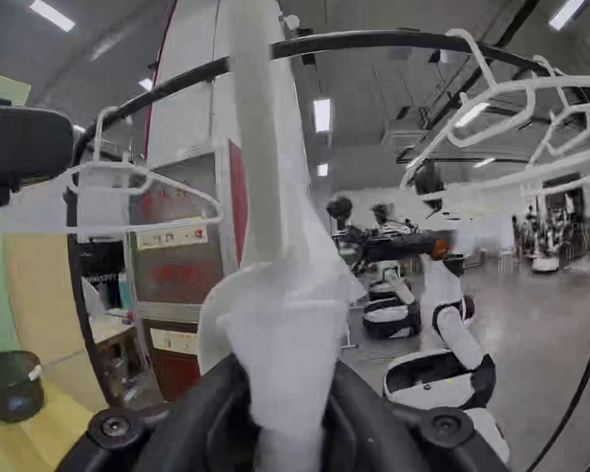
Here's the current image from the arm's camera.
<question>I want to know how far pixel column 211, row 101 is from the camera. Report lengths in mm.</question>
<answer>Roughly 1223mm</answer>
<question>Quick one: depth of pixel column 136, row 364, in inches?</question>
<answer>Roughly 61.7in</answer>
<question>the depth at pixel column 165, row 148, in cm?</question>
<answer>Roughly 126.3cm</answer>
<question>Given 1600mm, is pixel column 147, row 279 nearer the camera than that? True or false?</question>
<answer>True</answer>
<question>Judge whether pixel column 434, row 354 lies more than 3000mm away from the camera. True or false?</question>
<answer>False</answer>
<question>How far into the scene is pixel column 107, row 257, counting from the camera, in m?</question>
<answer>Roughly 2.259m</answer>
